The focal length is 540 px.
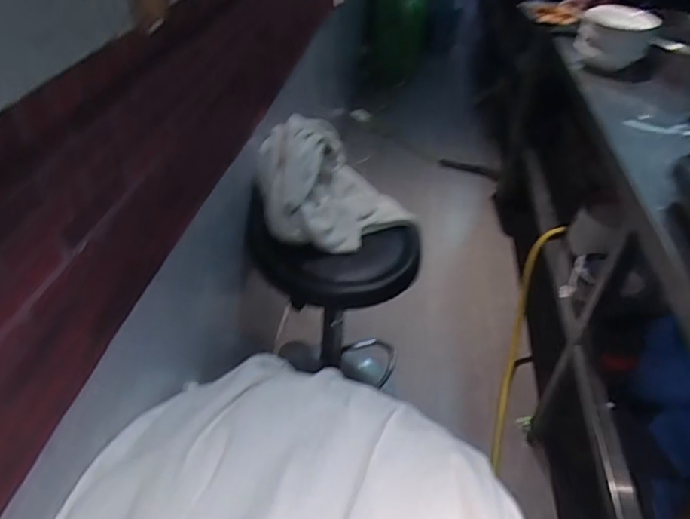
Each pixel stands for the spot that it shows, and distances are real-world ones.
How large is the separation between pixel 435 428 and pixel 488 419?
953mm

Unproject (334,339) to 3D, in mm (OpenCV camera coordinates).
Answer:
(-27, 211, 1429)

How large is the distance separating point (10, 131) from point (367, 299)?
754 mm

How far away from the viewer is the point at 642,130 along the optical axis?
126.8cm

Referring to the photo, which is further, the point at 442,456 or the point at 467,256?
the point at 467,256

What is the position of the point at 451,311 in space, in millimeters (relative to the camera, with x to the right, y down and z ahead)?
(322, 156, 1622)

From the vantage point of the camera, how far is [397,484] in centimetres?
68.4

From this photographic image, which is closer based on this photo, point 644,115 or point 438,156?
point 644,115

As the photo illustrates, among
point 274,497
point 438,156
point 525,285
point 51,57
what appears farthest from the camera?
point 438,156

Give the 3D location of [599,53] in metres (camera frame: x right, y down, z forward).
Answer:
(0.670, -0.539, 1.410)

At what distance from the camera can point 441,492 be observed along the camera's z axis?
0.697 meters

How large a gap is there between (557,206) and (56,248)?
1410mm

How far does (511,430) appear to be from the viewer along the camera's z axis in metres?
1.469

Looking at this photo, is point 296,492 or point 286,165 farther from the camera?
point 286,165

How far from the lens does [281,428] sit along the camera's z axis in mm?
662

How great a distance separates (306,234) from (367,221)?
0.167 meters

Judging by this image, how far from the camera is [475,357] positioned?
165.4 cm

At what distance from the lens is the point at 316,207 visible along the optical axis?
1122mm

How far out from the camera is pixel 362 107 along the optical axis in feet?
8.708

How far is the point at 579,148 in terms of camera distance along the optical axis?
1.578 metres

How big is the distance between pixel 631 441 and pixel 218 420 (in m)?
0.814

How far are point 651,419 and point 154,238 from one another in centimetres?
96.1

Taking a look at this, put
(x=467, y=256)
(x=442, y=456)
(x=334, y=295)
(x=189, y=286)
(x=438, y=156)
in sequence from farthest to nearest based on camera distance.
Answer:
(x=438, y=156)
(x=467, y=256)
(x=189, y=286)
(x=334, y=295)
(x=442, y=456)
